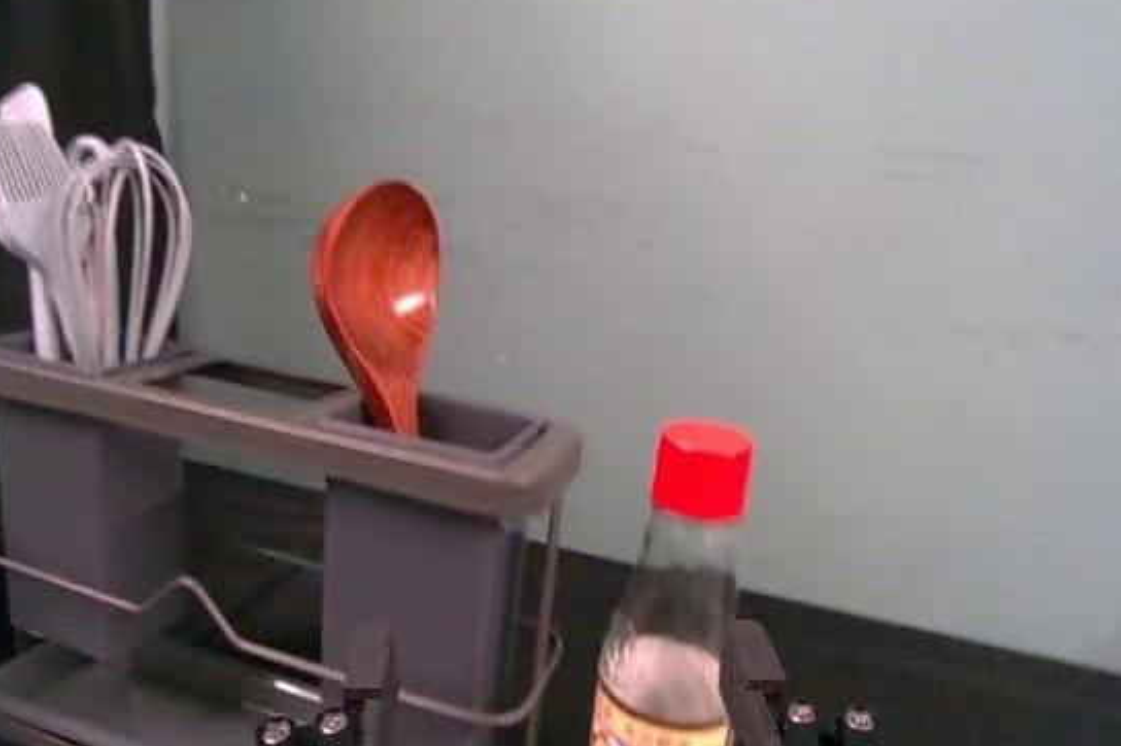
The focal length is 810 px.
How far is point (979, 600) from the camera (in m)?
0.757
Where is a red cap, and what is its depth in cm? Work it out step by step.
Pixel: (703, 454)
Opposite edges: (655, 461), (749, 477)
Size in the image = √((749 − 655)² + (477 − 461)²) = 95 px
Actual size ≈ 2.7 cm
Distance from the camera = focal length × actual size ÷ size in the image = 810 × 2.7 ÷ 95 = 23.0 cm
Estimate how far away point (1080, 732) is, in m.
0.398
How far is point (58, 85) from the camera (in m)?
0.827
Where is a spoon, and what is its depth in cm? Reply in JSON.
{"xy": [378, 246], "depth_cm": 28.3}
